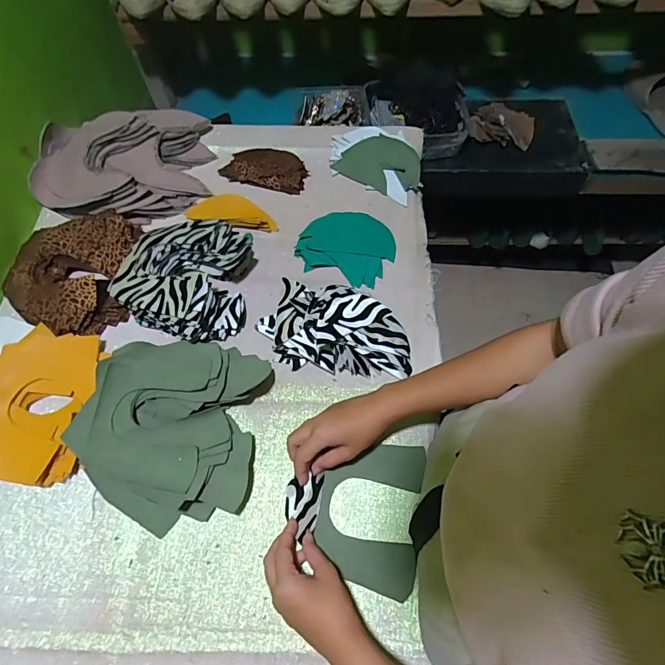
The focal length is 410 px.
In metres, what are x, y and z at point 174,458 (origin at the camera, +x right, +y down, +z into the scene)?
(-0.178, 0.142, 0.466)

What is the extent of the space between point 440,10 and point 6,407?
91.1cm

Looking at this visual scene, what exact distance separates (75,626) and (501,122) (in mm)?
1081

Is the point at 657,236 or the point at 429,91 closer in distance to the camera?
the point at 429,91

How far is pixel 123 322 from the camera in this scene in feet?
1.92

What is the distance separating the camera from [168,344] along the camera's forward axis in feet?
1.84

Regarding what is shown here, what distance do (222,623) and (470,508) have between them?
1.053 feet

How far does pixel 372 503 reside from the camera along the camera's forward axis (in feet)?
1.56

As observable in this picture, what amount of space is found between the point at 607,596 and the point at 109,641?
471 mm

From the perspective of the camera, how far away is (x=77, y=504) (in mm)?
480

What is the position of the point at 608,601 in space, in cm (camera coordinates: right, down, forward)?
(11.9, 11.6, 17.8)

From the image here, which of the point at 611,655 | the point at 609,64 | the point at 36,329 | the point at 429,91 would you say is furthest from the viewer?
the point at 609,64

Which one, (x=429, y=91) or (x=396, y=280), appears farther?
(x=429, y=91)

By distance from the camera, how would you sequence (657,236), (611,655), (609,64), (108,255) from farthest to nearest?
(657,236), (609,64), (108,255), (611,655)

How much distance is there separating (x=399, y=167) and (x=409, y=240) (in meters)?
0.13

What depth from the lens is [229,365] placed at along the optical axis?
53.0cm

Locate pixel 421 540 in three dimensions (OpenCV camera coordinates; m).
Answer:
(0.082, 0.192, 0.381)

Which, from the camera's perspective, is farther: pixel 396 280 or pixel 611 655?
pixel 396 280

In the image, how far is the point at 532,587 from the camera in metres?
0.20

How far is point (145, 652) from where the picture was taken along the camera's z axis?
0.42m

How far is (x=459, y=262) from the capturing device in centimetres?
150.0

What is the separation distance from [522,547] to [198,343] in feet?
1.46

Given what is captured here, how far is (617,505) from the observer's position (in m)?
0.19
